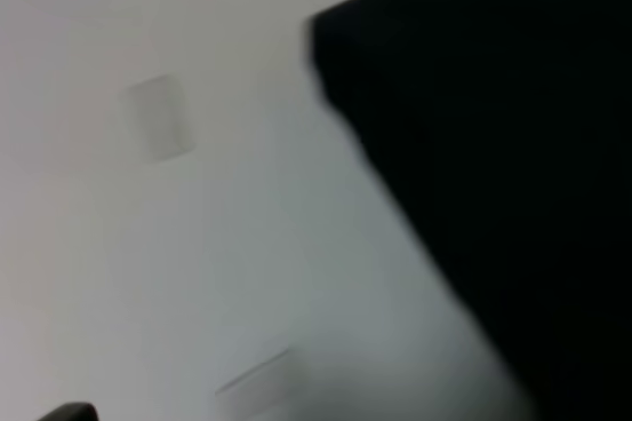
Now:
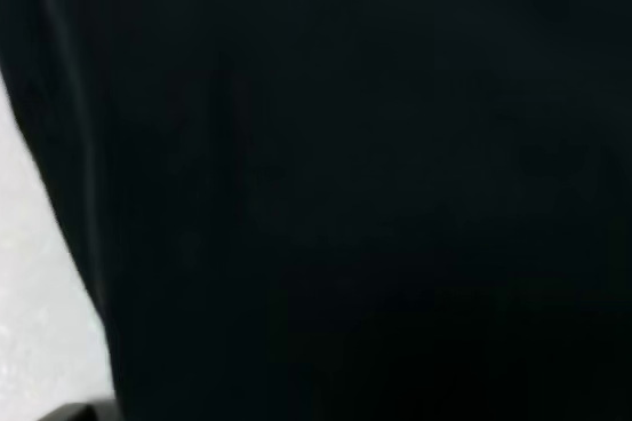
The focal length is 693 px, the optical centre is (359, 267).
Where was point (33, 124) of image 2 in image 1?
[369, 159]
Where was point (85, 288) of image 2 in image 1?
[408, 227]
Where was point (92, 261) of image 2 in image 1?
[409, 214]
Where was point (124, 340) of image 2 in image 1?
[432, 245]
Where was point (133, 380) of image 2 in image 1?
[441, 261]
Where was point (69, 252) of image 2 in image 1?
[398, 212]
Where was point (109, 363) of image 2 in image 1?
[428, 256]
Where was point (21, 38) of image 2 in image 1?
[355, 122]
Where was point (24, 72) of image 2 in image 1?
[360, 137]
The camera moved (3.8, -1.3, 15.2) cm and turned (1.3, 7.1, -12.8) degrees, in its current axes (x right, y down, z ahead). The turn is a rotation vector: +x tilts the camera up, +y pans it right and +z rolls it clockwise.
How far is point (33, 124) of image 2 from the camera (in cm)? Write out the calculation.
Same point in image 1: (369, 159)
Lens distortion: small
Corrected for the turn = (369, 159) rotated by (-1.3, -7.1, 12.8) degrees = (306, 170)
Parallax in x = 306 - 33 = 273 px
Pixels from centre = 306 - 359 = -53 px
Depth = (focal length × move right - pixels from centre × move ahead) / parallax = (693 × 3.8 - (-53) × 15.2) / 273 = (2633.4 - (-805.6)) / 273 = 3439 / 273 = 12.6 cm
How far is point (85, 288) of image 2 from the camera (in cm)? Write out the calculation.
Same point in image 1: (408, 227)
Lens distortion: small
Corrected for the turn = (408, 227) rotated by (-1.3, -7.1, 12.8) degrees = (329, 245)
Parallax in x = 329 - 85 = 244 px
Pixels from centre = 329 - 359 = -30 px
Depth = (focal length × move right - pixels from centre × move ahead) / parallax = (693 × 3.8 - (-30) × 15.2) / 244 = (2633.4 - (-456)) / 244 = 3089.4 / 244 = 12.7 cm
